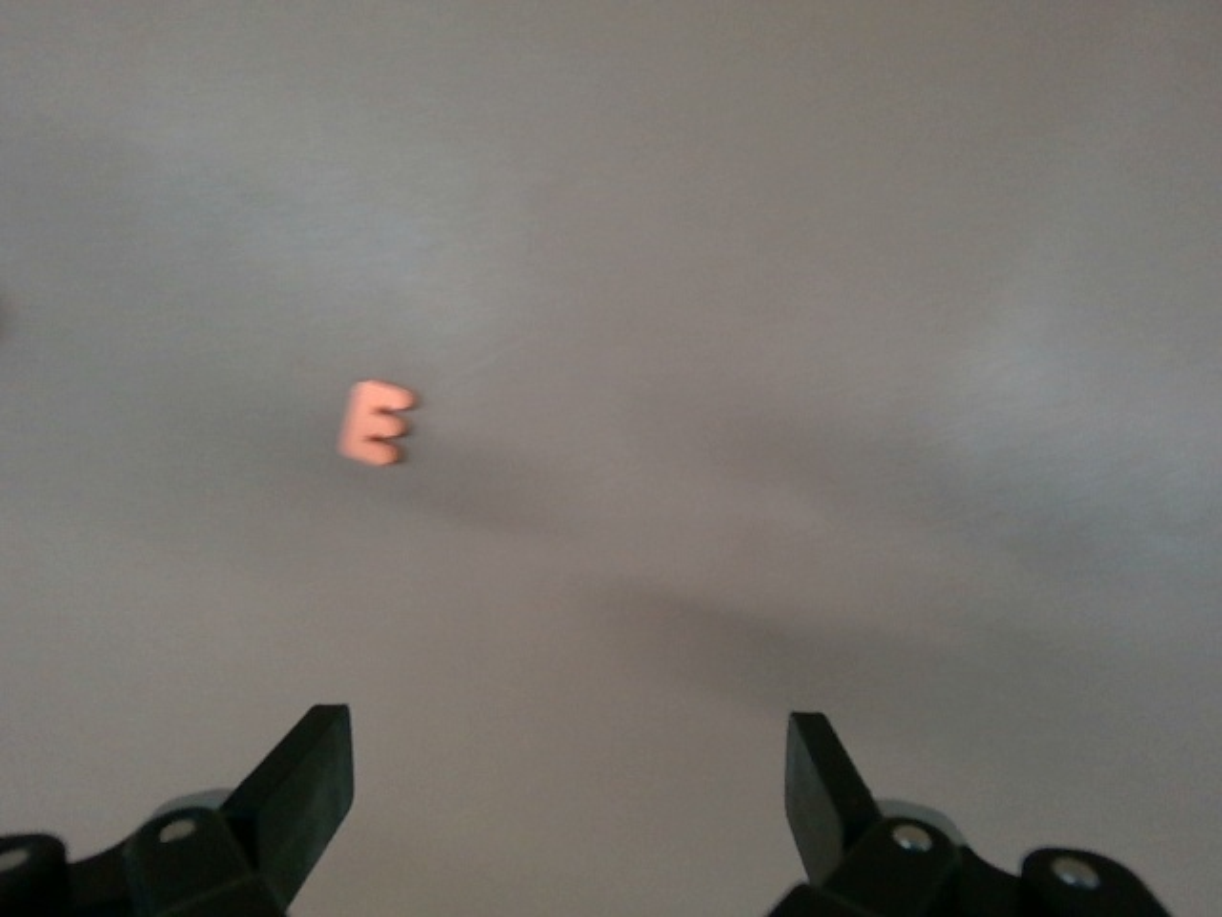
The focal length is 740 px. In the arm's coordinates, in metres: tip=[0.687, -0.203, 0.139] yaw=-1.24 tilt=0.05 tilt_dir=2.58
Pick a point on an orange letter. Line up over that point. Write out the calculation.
Orange letter: at (371, 425)
Spot straight below the gripper: (607, 573)
Gap right in the image ≈ -0.094 m
Gap up in the image ≈ 0.064 m
Image right, in the arm's axes = (cos(yaw), sin(yaw)) = (cos(-1.24), sin(-1.24)) = (0.325, -0.946)
Image up, in the arm's axes = (-sin(yaw), cos(yaw)) = (0.946, 0.325)
Move = gap right × image right + gap up × image up = -0.094 × (0.325, -0.946) + 0.064 × (0.946, 0.325) = (0.030, 0.110) m
Goal = tip + move = (0.687, -0.203) + (0.030, 0.110) = (0.717, -0.093) m
Distance to move = √(0.030² + 0.110²) = 0.114 m
Already lined up (within 0.02 m)? 0.114 ≥ 0.02, so no
